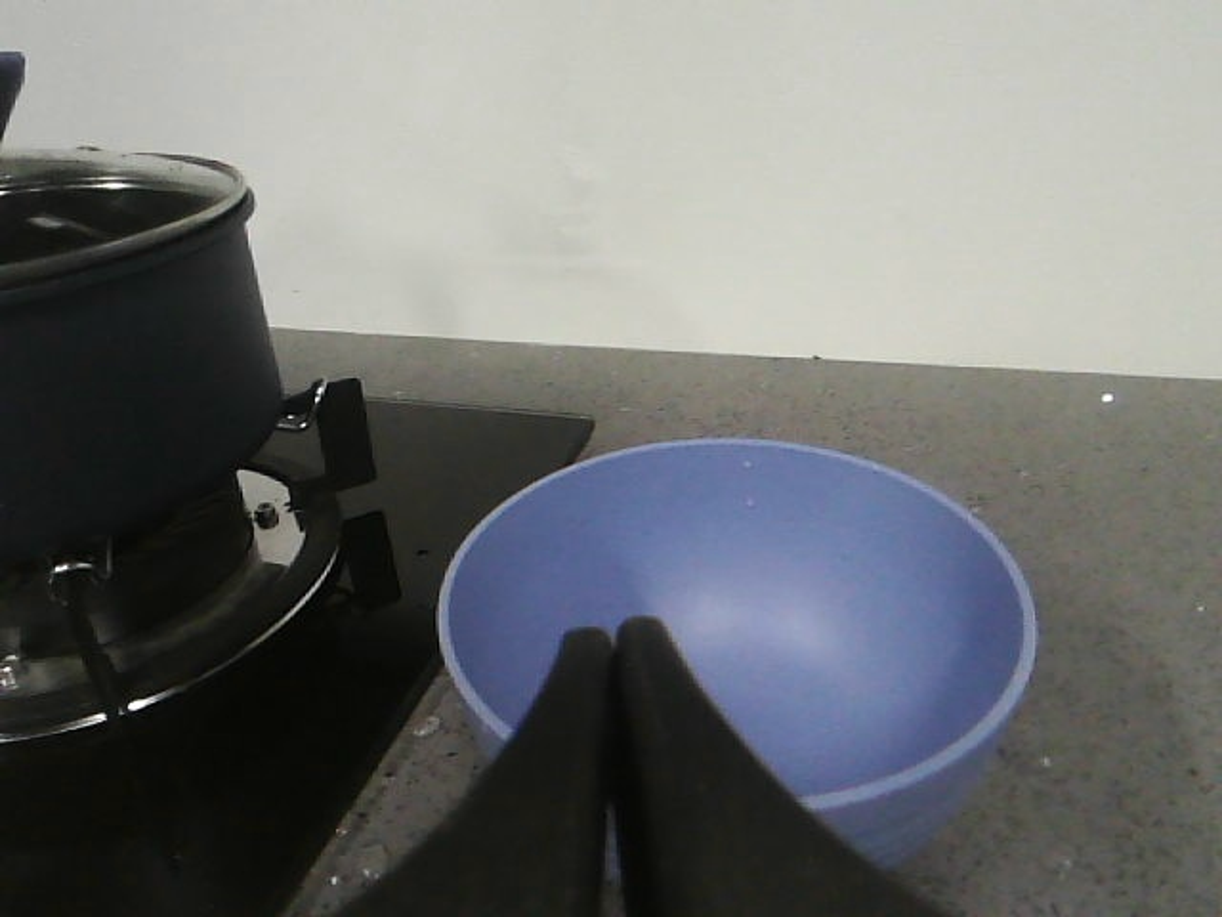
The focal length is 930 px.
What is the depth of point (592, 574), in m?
0.297
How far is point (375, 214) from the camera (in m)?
0.572
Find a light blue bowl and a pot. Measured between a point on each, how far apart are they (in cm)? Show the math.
Light blue bowl: at (850, 616), depth ≈ 30.2 cm
Pot: at (138, 362), depth ≈ 27.6 cm
Difference in the image plane ≈ 23.0 cm
Depth difference = 30.2 − 27.6 = 2.6 cm
Straight-line distance = √(difference in the image plane² + depth difference²) = √(23.0² + 2.6²) = 23.1 cm
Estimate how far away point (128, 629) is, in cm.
32.1
